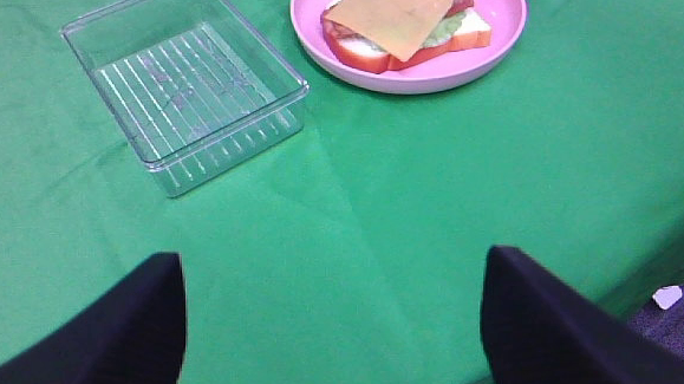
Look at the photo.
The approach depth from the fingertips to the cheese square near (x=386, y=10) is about four hundred twenty-one millimetres.
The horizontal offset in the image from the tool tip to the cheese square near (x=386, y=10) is fifty-six millimetres to the right.
